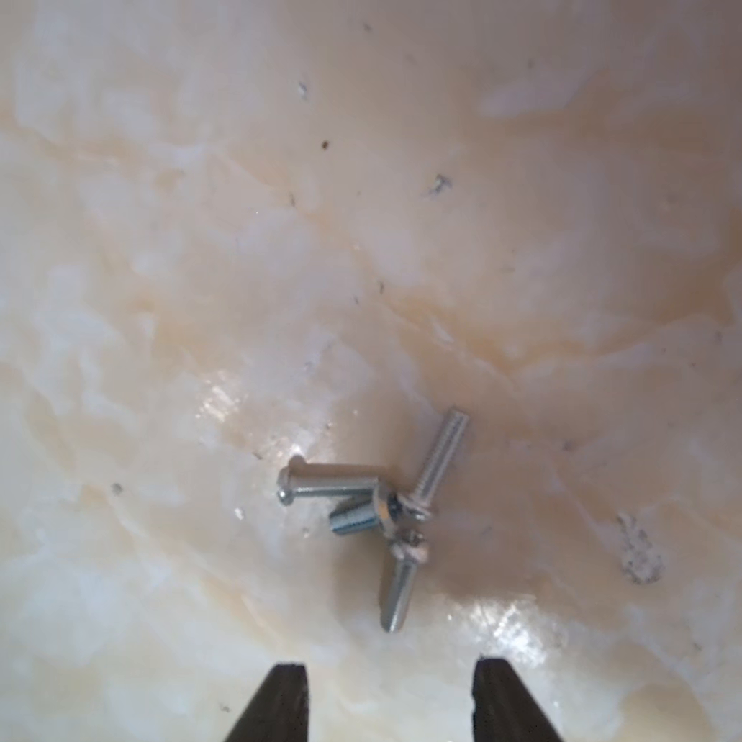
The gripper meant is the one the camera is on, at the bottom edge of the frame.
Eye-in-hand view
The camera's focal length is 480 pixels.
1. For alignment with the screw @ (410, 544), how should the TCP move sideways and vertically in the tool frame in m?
right: 0.006 m, up: 0.016 m
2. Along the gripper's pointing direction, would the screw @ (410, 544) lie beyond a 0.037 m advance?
no
